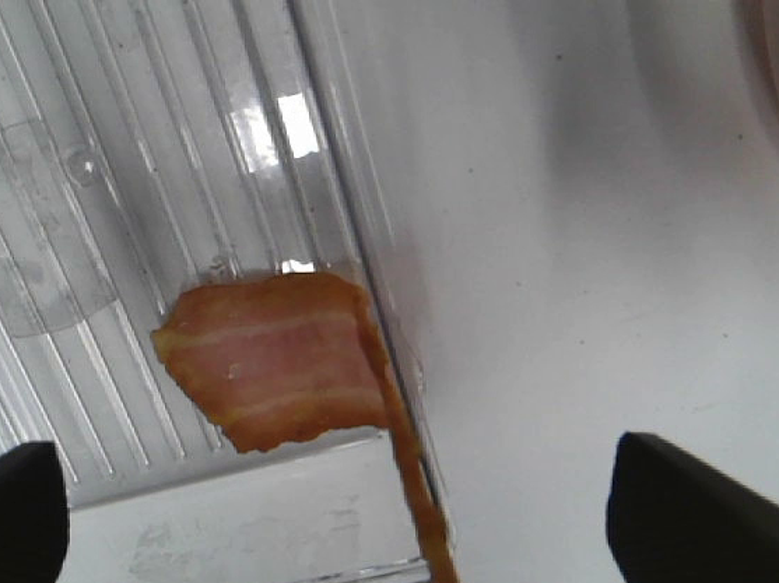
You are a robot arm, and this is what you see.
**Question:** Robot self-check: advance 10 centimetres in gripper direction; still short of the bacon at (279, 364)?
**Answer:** no

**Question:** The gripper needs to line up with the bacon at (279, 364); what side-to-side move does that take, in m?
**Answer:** It's 0.014 metres left.

